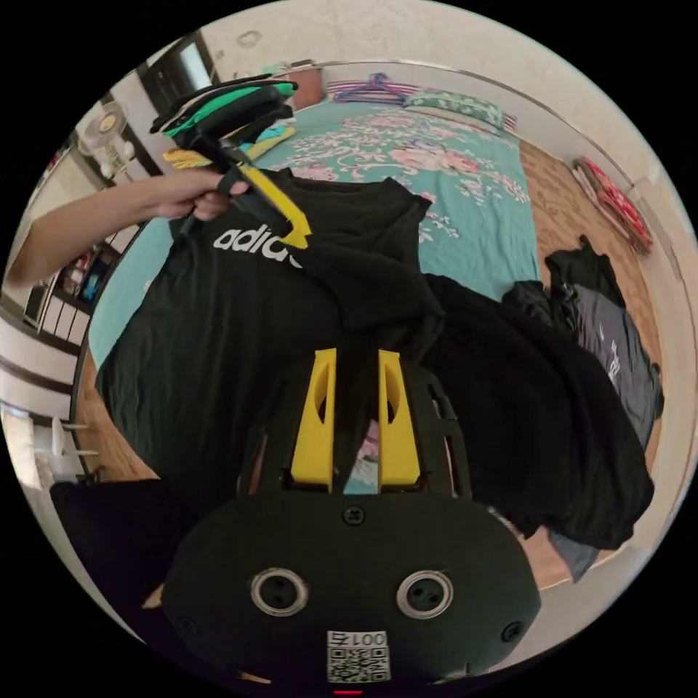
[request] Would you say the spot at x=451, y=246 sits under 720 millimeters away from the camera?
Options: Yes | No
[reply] Yes
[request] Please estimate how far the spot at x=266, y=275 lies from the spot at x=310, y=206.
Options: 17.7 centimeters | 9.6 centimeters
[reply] 17.7 centimeters
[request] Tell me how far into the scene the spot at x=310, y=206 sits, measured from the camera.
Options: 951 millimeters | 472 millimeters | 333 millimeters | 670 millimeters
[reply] 333 millimeters
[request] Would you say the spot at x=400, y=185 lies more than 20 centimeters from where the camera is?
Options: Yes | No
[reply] Yes
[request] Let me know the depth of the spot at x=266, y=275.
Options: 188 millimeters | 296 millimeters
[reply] 296 millimeters
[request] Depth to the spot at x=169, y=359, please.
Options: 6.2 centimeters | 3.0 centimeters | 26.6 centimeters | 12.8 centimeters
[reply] 26.6 centimeters
